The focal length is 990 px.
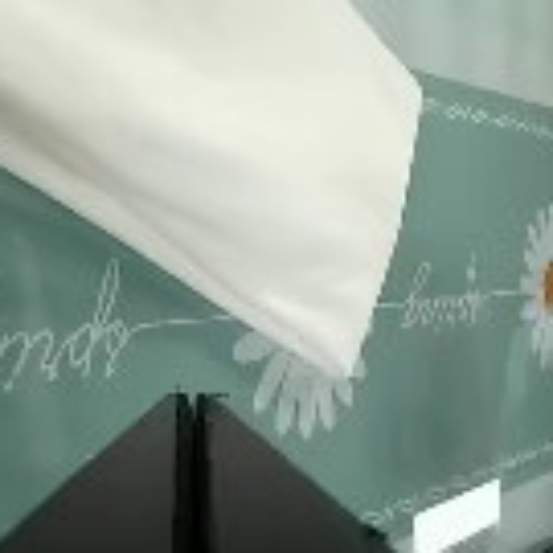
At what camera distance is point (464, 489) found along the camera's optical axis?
0.610 meters

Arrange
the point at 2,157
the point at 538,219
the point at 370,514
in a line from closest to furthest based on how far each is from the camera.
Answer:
1. the point at 2,157
2. the point at 370,514
3. the point at 538,219

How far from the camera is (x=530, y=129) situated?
2.305 ft

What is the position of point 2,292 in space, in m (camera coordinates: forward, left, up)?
(0.333, 0.094, -0.006)

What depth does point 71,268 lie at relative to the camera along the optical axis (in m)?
0.358

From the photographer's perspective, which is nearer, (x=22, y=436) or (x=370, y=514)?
(x=22, y=436)

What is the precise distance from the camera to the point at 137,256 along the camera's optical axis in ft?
1.267

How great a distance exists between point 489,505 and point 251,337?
0.269 meters

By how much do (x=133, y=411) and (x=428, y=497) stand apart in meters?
0.249

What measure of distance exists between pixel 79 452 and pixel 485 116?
392 millimetres

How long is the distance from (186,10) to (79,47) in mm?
63

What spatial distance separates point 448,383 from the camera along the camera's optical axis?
595 millimetres

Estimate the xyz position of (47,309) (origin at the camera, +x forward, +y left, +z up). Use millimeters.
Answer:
(348, 82, -12)

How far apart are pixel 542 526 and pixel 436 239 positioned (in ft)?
0.817

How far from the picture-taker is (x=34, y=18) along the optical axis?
34.6cm

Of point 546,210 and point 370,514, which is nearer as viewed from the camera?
point 370,514

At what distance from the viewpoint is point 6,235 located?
335 millimetres

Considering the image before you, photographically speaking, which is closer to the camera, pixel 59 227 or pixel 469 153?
pixel 59 227

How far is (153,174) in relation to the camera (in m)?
0.375

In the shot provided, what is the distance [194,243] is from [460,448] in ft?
0.921

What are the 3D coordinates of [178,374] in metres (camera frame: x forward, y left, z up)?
(0.403, 0.040, -0.040)

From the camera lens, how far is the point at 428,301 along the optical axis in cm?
57.8

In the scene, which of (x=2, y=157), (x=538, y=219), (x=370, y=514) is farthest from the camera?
(x=538, y=219)
